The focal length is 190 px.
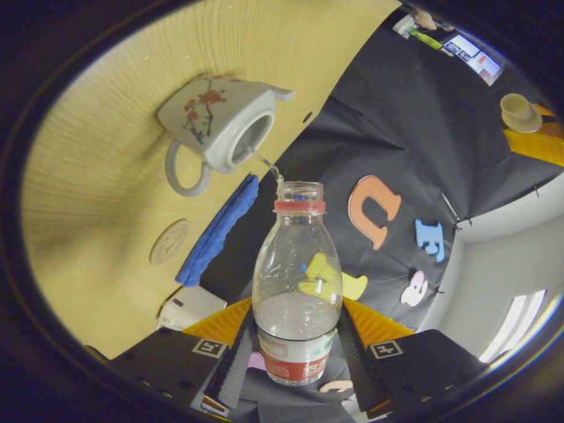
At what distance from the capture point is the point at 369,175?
2.962ft

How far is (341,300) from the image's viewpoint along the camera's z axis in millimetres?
106

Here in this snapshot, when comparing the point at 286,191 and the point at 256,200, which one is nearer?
the point at 286,191

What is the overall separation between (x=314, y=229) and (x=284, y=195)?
0.029 m

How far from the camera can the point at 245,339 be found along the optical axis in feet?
0.275

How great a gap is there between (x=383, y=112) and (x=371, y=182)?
44.5 centimetres

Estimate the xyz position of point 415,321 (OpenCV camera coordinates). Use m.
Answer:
(0.877, 0.845, 0.837)

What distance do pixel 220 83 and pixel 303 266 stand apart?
13.8 cm

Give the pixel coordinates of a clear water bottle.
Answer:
(296,282)

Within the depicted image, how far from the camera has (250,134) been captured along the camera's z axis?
0.140 m

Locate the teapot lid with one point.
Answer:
[519, 111]

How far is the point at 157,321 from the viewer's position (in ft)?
1.181

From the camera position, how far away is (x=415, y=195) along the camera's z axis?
101.3 cm

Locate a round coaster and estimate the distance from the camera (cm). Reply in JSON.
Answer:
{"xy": [169, 242], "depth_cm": 29.4}

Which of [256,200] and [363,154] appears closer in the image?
[256,200]

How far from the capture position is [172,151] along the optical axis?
0.369 feet

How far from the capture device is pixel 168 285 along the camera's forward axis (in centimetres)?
39.4

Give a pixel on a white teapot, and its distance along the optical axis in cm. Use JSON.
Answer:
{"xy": [219, 126], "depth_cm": 9.0}

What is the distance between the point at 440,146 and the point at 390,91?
0.457 meters

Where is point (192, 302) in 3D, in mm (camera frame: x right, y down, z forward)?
(-286, 315, 485)

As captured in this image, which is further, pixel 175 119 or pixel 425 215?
pixel 425 215
